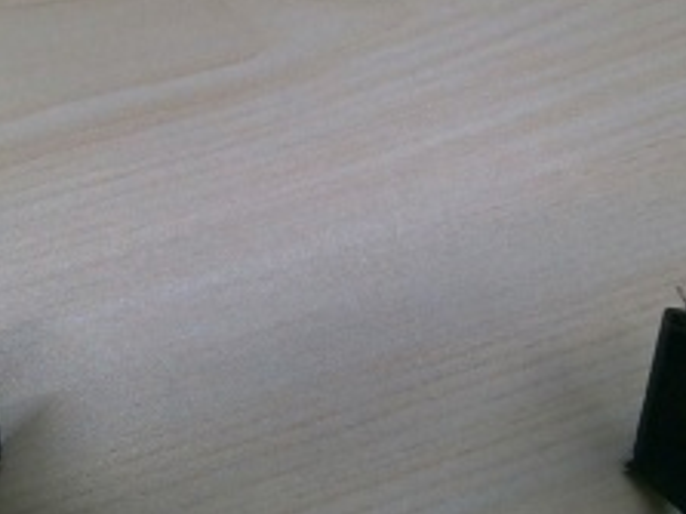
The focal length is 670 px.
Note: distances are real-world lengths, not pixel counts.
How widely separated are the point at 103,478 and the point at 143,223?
0.147 ft

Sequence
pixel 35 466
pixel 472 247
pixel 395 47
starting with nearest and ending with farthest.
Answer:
pixel 35 466
pixel 472 247
pixel 395 47

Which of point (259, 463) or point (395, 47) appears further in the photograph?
point (395, 47)

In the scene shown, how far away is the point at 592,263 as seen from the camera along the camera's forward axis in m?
0.121

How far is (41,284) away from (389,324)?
59mm

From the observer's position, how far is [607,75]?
0.469 ft

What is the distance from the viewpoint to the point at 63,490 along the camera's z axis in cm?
9.4

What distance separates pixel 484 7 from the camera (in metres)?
0.150

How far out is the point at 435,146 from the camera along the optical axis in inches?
5.13

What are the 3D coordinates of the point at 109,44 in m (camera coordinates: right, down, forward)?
(-0.049, -0.044, 0.136)

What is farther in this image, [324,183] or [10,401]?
[324,183]

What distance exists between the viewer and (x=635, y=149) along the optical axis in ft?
0.440

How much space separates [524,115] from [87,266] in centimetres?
8.7

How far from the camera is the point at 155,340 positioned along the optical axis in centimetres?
10.6

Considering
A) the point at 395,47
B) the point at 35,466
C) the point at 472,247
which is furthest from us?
the point at 395,47

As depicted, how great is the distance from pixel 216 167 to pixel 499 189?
0.170 feet

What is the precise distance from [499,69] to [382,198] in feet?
0.132

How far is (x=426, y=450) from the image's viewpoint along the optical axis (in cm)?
10.2

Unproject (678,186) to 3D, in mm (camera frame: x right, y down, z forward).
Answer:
(60, -13, 130)

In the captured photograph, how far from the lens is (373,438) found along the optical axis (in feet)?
0.335

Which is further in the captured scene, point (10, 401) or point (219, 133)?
point (219, 133)

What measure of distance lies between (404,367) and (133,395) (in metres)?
0.043

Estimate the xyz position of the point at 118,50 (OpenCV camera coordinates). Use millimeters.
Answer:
(-46, -43, 136)
